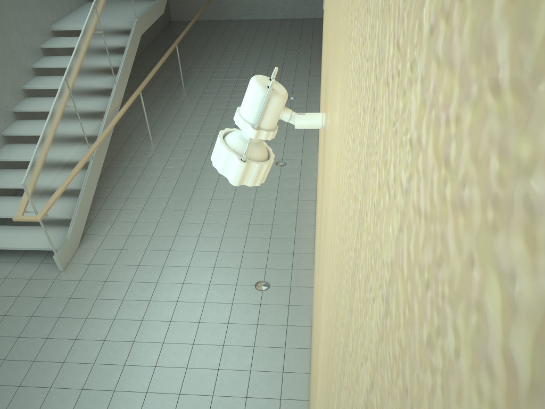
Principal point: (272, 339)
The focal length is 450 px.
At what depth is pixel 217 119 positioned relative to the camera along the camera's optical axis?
8763 mm

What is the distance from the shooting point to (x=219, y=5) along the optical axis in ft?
45.0

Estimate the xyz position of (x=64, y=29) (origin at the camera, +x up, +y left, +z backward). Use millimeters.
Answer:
(5381, 3609, -7831)

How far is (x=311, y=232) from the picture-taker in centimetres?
606

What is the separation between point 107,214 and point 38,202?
4.79ft

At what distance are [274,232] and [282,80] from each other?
19.4 ft

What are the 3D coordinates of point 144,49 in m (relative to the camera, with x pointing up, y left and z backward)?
(7.71, 3.40, -12.02)

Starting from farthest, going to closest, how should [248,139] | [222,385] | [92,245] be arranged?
[92,245] > [222,385] > [248,139]

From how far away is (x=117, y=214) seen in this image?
21.5ft

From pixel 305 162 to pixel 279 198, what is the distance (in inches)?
47.6

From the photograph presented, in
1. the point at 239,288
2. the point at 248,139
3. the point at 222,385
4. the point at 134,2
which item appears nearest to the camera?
the point at 248,139

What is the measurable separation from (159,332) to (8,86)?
5037 mm

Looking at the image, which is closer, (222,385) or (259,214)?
(222,385)

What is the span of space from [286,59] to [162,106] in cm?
379

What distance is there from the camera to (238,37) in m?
12.6

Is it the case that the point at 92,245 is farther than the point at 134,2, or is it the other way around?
the point at 134,2

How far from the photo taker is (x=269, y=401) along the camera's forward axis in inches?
167

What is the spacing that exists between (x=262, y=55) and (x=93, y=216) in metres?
7.61

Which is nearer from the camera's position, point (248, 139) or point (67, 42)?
point (248, 139)

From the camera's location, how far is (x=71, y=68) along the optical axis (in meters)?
5.71

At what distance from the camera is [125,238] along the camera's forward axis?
6.13 meters

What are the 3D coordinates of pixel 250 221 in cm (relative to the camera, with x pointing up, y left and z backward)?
(164, 30, -630)

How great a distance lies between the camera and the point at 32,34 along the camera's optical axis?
734 centimetres
